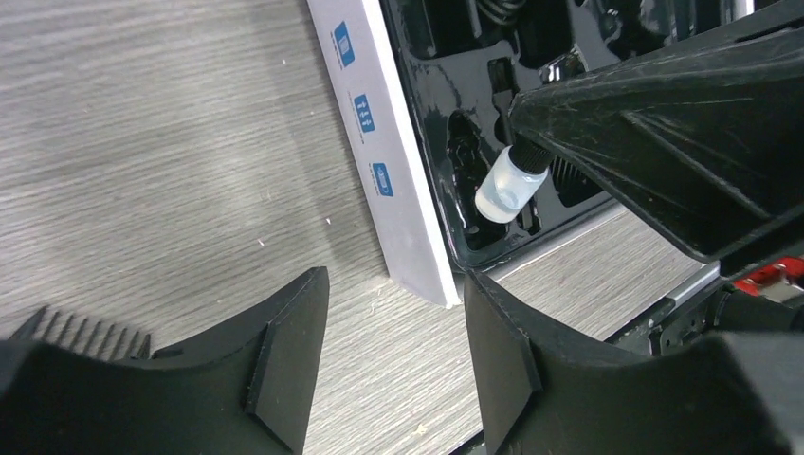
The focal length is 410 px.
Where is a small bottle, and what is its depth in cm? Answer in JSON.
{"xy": [518, 174], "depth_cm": 16.1}
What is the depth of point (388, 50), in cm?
14.9
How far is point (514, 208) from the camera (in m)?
0.171
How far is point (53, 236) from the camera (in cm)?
15.7
